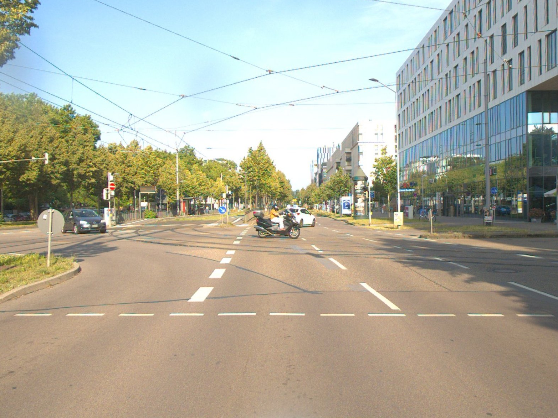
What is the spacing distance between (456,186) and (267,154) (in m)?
24.4

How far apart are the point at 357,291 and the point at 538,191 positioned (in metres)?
45.4

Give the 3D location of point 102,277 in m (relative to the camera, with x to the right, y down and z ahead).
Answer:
(-3.75, 1.38, 12.45)

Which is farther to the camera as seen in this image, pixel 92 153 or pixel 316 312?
pixel 92 153

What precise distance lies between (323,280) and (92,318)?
499 cm

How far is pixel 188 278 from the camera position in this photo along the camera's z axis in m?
12.0

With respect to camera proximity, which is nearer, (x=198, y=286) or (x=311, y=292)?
(x=311, y=292)

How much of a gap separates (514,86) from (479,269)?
42.1 meters

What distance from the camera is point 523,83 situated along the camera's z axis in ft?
159

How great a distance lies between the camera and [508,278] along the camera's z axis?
38.0 feet

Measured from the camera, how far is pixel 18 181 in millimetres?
64375

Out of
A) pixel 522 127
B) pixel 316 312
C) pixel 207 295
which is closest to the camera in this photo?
pixel 316 312

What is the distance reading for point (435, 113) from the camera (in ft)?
258

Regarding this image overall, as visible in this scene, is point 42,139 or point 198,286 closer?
point 198,286

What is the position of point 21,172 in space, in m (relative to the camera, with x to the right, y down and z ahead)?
(-25.16, -3.40, 57.67)

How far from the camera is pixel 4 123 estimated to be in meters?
56.9

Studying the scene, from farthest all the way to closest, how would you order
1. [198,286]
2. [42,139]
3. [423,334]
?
[42,139] > [198,286] > [423,334]

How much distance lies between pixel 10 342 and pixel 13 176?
55.6 m

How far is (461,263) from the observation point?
1429cm

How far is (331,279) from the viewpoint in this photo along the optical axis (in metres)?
11.7

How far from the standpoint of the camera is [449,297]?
9.49 m

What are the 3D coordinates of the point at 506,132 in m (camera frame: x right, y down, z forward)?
(21.20, -6.81, 52.81)

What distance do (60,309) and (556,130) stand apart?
48165 millimetres
